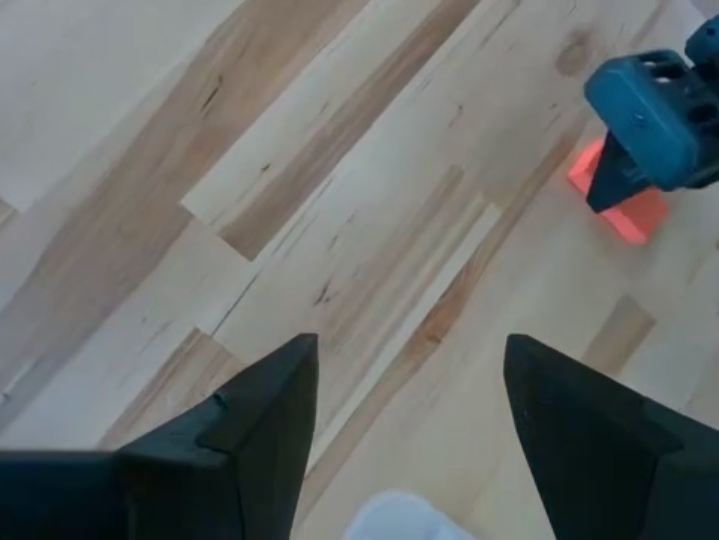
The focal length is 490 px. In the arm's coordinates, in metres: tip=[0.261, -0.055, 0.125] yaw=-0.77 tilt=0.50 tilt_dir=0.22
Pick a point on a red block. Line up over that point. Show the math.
Red block: at (637, 216)
Where the gripper would land: (316, 330)
Offset right in the image: about 0.191 m
Offset up in the image: about 0.064 m
Image right, in the arm's axes = (cos(yaw), sin(yaw)) = (cos(-0.77), sin(-0.77)) = (0.718, -0.696)
Image up, in the arm's axes = (-sin(yaw), cos(yaw)) = (0.696, 0.718)
Move = offset right * image right + offset up * image up = 0.191 * (0.718, -0.696) + 0.064 * (0.696, 0.718) = (0.182, -0.087) m
Target = tip + move = (0.261, -0.055) + (0.182, -0.087) = (0.443, -0.142) m
Distance to move = sqrt(0.182^2 + (-0.087)^2) = 0.202 m
Lined up already (within 0.02 m)? 0.202 >= 0.02, so no
